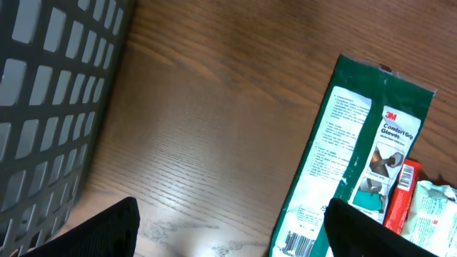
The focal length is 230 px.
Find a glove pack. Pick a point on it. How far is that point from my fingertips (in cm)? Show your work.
Where the fingertips would meet: at (228, 210), depth ~ 9.5 cm
Glove pack: at (364, 149), depth ~ 29.0 cm
Ahead = object depth - fingertip depth = 29.0 - 9.5 = 19.5 cm
Right of the fingertips ~ 17.0 cm
Down from the fingertips ~ -0.7 cm
Total distance = sqrt(ahead**2 + right**2 + down**2) = sqrt(19.5**2 + 17.0**2 + (-0.7)**2) = 25.9 cm
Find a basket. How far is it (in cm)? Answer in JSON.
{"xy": [49, 93], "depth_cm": 15.8}
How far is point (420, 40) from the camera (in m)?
0.30
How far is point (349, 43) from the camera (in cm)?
29.3
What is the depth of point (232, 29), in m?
0.29
